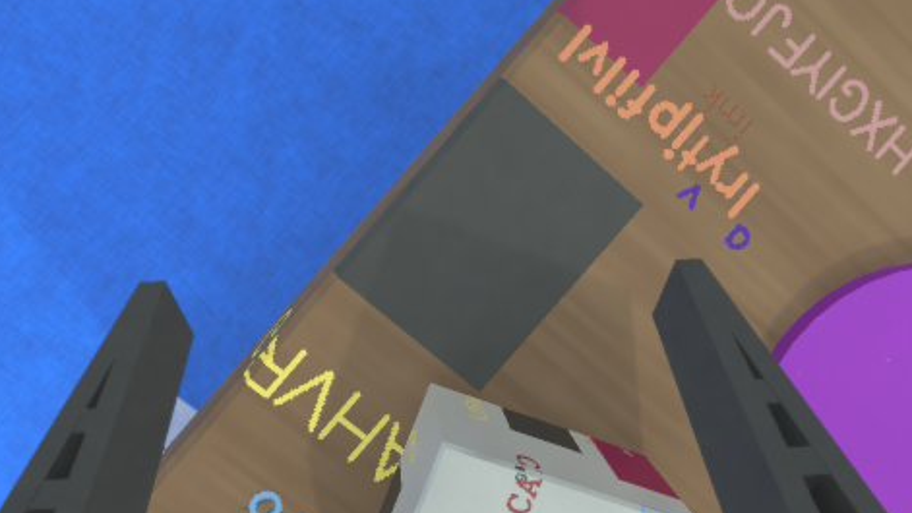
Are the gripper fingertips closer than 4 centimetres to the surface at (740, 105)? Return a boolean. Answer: False
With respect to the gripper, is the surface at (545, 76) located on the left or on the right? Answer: Right.
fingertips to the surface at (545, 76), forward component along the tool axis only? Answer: 5.5 centimetres.
